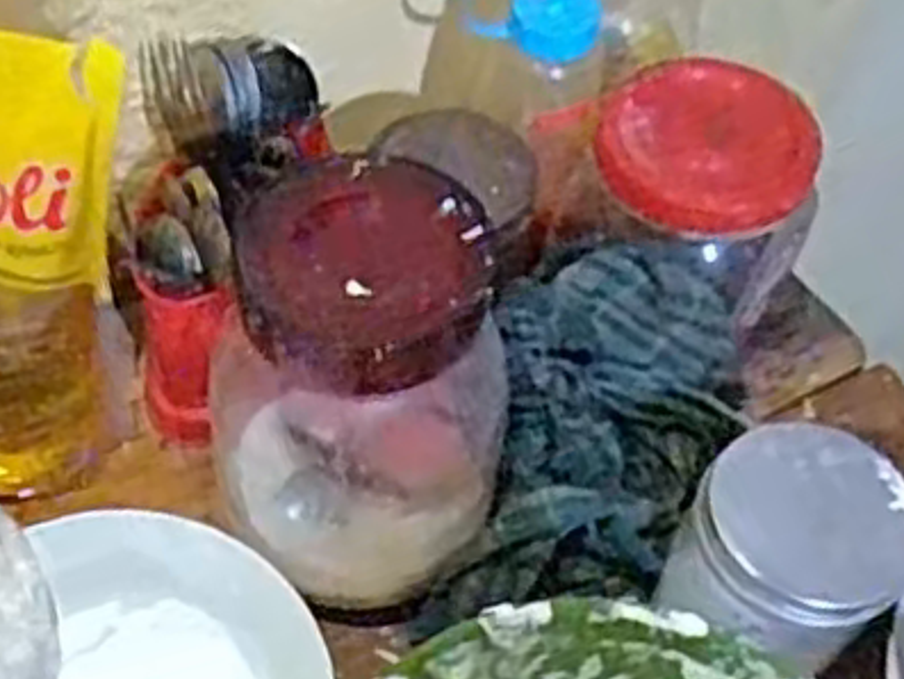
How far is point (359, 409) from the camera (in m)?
0.56
